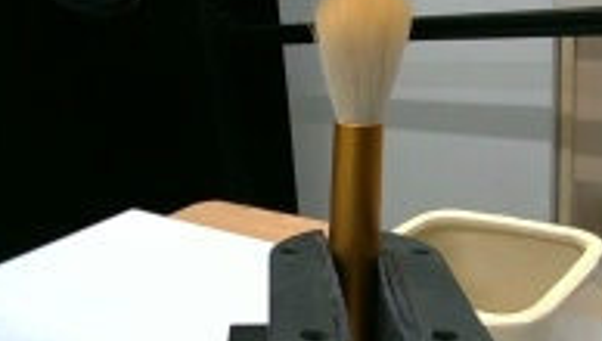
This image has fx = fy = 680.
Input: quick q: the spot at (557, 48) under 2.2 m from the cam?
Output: yes
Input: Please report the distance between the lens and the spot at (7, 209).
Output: Close to 145 cm.
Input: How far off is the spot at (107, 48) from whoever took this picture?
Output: About 160 cm.
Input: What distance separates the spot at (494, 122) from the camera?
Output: I'd say 154 cm.
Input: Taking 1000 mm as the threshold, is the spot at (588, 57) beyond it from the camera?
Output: yes
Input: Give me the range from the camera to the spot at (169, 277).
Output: That's 53 cm.
